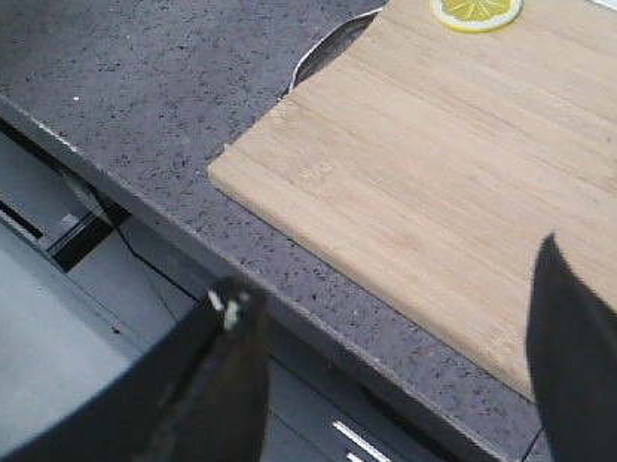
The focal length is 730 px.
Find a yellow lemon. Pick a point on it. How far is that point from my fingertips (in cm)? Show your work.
Where the fingertips would meet: at (396, 325), depth ≈ 11.7 cm
Yellow lemon: at (469, 2), depth ≈ 47.1 cm
Forward = object depth − fingertip depth = 47.1 − 11.7 = 35.4 cm
Right of the fingertips ≈ 5.6 cm
Down from the fingertips ≈ -11.1 cm
Straight-line distance = √(forward² + right² + down²) = √(35.4² + 5.6² + (-11.1)²) = 37.5 cm
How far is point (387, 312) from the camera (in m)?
0.355
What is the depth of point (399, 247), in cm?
36.1
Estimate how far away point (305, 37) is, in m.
0.491
